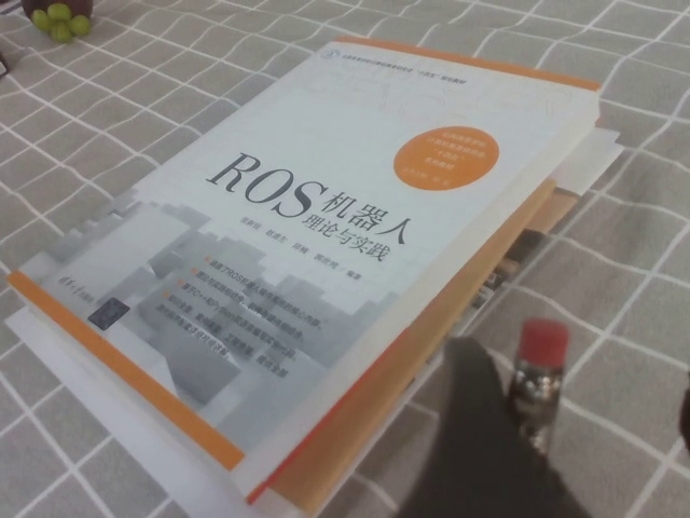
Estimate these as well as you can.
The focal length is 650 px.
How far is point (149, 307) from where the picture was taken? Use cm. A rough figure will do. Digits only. 29
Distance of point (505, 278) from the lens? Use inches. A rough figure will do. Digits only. 12
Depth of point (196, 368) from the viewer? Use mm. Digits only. 261
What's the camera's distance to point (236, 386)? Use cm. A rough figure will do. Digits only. 25
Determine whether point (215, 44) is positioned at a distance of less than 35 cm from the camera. no
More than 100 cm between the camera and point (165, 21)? no
